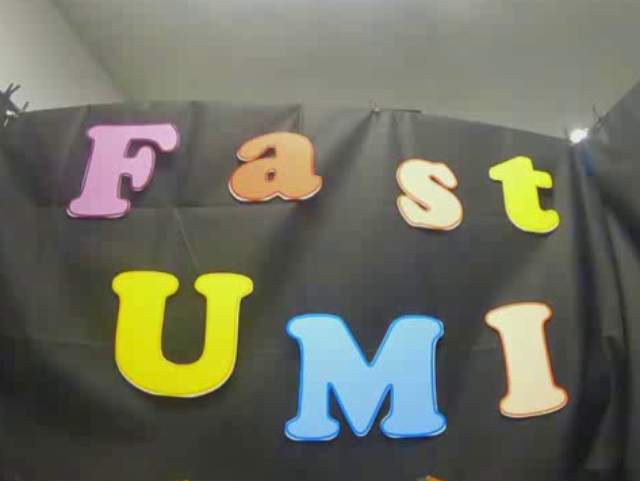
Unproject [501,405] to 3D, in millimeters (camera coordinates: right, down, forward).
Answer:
(424, 418, 893)

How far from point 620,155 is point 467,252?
588mm

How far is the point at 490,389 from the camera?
0.915m

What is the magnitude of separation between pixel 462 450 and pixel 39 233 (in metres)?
1.243

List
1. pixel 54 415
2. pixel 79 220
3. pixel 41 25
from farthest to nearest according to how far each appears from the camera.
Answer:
pixel 41 25, pixel 79 220, pixel 54 415

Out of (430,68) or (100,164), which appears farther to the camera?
(430,68)

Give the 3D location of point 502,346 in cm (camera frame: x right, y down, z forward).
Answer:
(43.7, 27.3, 96.4)

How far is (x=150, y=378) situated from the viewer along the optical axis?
2.936 ft

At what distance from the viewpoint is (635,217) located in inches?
37.10

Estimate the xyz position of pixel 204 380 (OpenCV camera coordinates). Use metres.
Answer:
(-0.254, 0.345, 0.905)

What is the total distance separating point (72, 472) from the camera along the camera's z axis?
76.2 centimetres

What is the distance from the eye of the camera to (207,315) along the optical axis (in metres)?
0.977

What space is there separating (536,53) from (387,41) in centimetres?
77.7

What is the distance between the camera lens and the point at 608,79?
192.1cm

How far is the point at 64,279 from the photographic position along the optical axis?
993 millimetres

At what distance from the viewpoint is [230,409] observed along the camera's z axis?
87.4 cm

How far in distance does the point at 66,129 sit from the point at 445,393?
1.374 metres

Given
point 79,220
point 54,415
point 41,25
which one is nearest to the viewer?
point 54,415

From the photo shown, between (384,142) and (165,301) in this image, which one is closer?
(165,301)

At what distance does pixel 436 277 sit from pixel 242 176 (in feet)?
1.896

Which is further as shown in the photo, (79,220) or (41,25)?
(41,25)

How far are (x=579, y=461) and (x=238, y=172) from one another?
122.5cm

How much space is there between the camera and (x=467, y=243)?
1.088 metres
